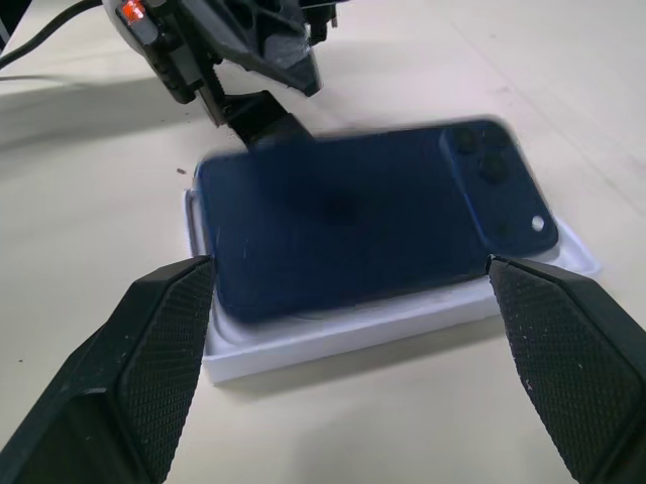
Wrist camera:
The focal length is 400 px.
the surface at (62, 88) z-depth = 28.5 centimetres
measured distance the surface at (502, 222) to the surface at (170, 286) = 16.0 centimetres
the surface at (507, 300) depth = 9.3 centimetres
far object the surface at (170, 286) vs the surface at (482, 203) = The surface at (482, 203)
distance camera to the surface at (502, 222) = 18.5 centimetres
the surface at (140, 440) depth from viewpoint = 6.2 centimetres
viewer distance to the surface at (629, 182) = 26.0 centimetres
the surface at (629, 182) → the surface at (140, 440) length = 31.5 centimetres
